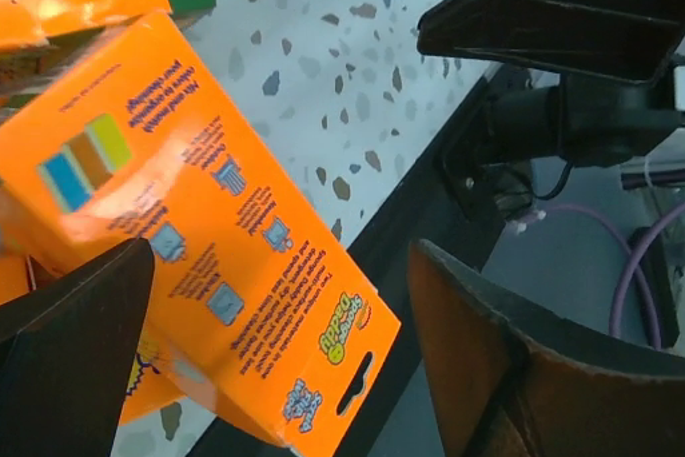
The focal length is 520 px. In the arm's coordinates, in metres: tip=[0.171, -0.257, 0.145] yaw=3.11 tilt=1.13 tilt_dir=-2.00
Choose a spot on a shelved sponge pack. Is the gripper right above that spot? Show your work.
Shelved sponge pack: pixel (266, 325)
Spot straight below the gripper: (225, 247)
Offset right in the image ≈ 0.019 m
Offset up in the image ≈ -0.026 m
Image right, in the arm's axes = (cos(yaw), sin(yaw)) = (cos(3.11), sin(3.11)) = (-1.000, 0.032)
Image up, in the arm's axes = (-sin(yaw), cos(yaw)) = (-0.032, -1.000)
Move = offset right · image right + offset up · image up = 0.019 · (-1.000, 0.032) + (-0.026) · (-0.032, -1.000) = (-0.018, 0.027) m
Target = tip + move = (0.171, -0.257) + (-0.018, 0.027) = (0.153, -0.230) m
Length of the move = √((-0.018)² + 0.027²) = 0.032 m
Lined up (within 0.02 m)? 0.032 ≥ 0.02, so no
